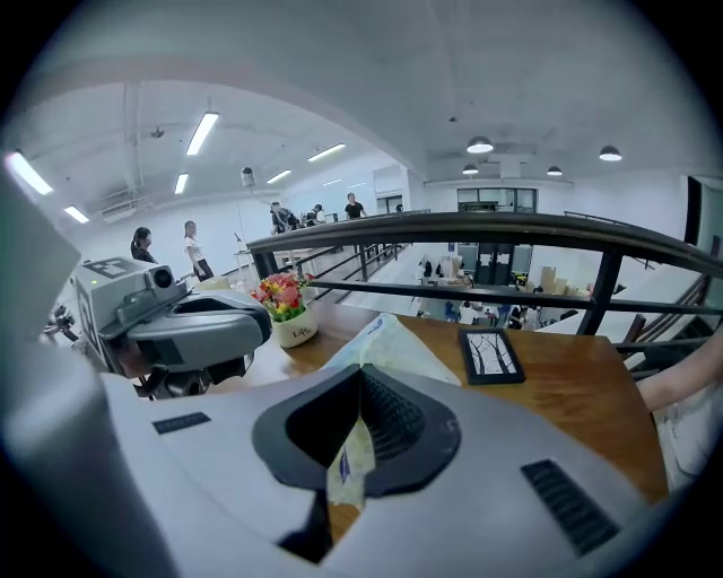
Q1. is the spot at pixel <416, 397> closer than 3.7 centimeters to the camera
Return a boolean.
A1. False

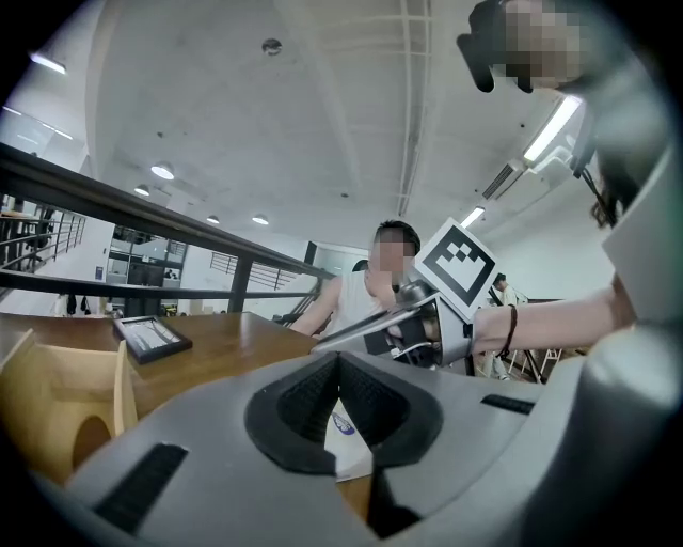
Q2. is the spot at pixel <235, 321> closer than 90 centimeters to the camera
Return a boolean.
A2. True

